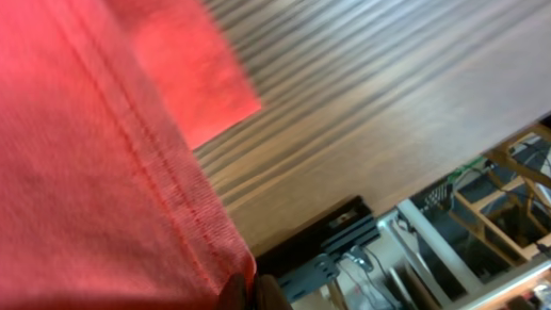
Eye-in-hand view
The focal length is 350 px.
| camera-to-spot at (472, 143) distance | 319 millimetres |
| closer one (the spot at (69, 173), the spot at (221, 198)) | the spot at (69, 173) |
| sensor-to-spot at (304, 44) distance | 170 millimetres |
